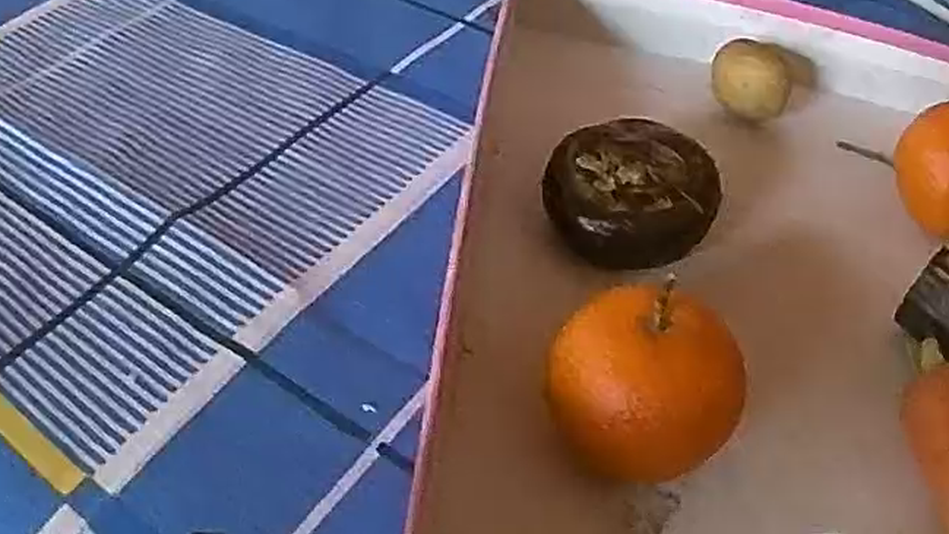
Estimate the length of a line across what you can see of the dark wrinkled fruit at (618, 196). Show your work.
True span ~ 4.4 cm
Edges: (545, 204), (721, 185)
Apparent span = sqrt((721 - 545)**2 + (204 - 185)**2) = 177 px
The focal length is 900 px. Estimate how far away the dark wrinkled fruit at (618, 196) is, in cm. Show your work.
Distance = focal length * true span / apparent span = 900 * 4.4 / 177 = 22.4 cm
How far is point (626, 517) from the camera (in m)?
0.177
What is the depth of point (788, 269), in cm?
23.4
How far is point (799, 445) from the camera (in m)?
0.195
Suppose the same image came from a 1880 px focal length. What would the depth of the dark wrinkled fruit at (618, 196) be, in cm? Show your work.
Distance = focal length * true span / apparent span = 1880 * 4.4 / 177 = 46.7 cm
